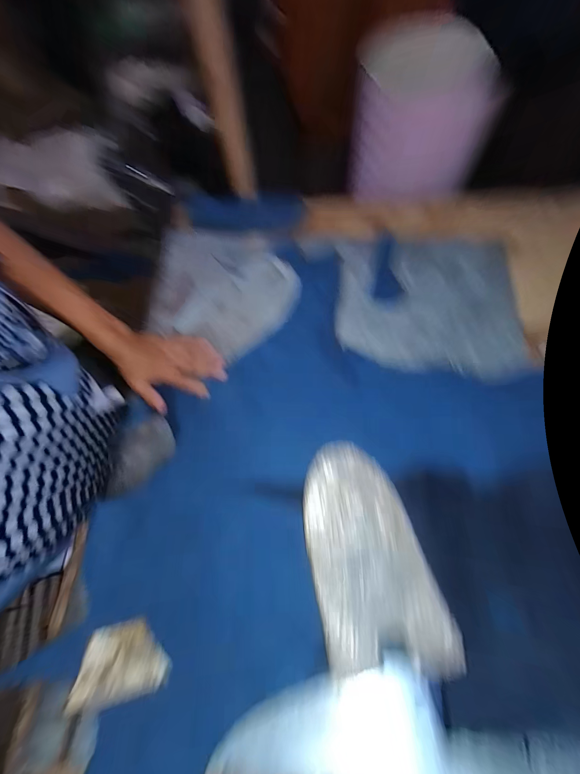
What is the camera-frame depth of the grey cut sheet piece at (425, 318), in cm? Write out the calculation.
Opposite edges: (334, 313), (518, 313)
Real size across the view ≈ 31.0 cm
Apparent size = 518 - 334 = 184 px
Focal length ≈ 280 px
Distance = focal length · real size / apparent size = 280 · 31.0 / 184 = 47.2 cm
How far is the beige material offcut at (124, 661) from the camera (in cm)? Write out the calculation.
Opposite edges: (68, 696), (170, 664)
Real size across the view ≈ 12.8 cm
Apparent size = √((170 - 68)² + (696 - 664)²) = 107 px
Distance = focal length · real size / apparent size = 280 · 12.8 / 107 = 33.5 cm
